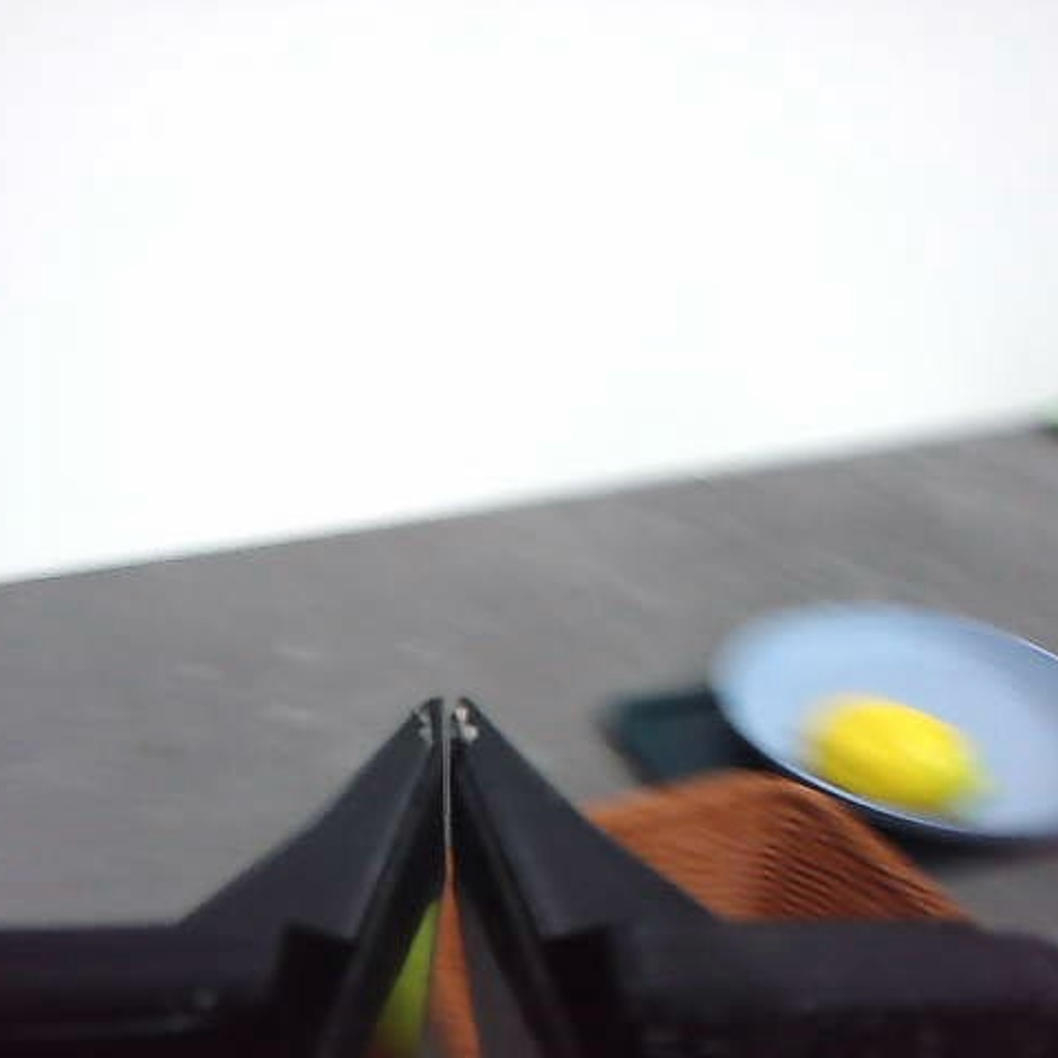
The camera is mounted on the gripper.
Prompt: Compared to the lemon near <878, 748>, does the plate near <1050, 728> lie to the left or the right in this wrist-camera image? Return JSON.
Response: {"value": "right"}

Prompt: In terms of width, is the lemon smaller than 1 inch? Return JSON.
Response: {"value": false}

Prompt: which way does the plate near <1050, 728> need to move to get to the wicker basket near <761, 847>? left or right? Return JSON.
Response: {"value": "left"}

